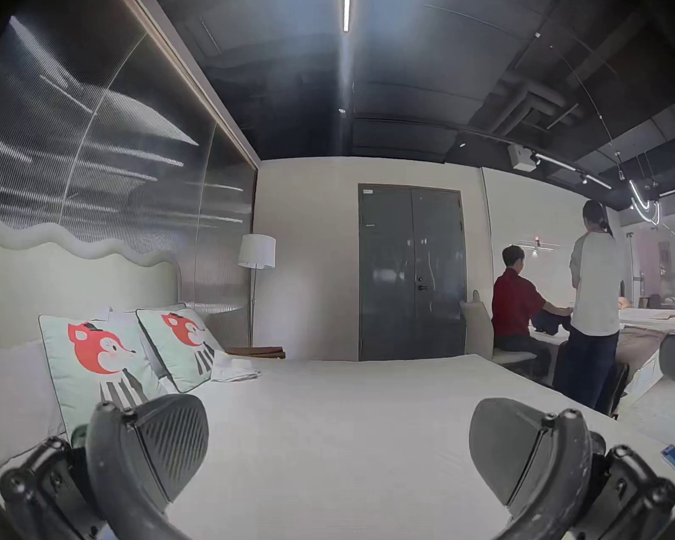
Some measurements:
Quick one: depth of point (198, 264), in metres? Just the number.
1.764
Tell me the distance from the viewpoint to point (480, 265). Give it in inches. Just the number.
112.8
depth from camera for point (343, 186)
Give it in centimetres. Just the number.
300.7
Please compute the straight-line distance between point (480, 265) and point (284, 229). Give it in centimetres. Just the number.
261.1
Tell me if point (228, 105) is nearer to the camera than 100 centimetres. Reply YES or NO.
NO
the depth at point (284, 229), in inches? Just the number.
116.2
